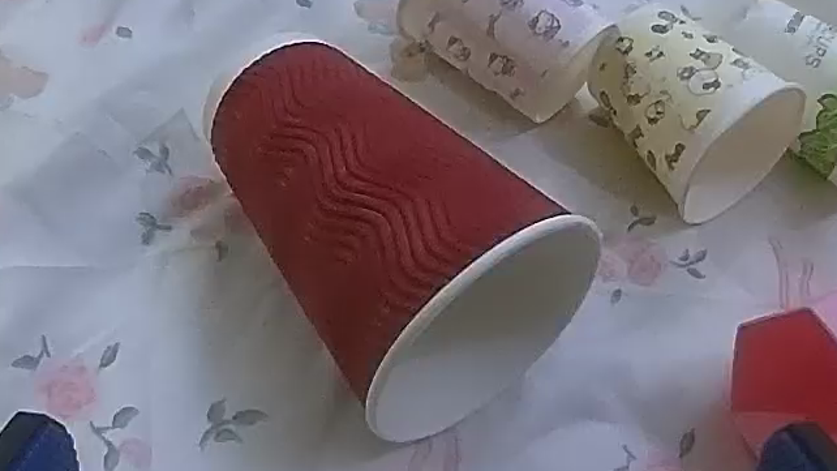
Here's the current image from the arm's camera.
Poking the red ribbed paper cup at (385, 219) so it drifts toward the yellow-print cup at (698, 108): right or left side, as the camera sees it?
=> left
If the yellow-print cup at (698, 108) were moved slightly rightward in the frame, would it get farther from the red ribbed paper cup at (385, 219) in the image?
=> yes
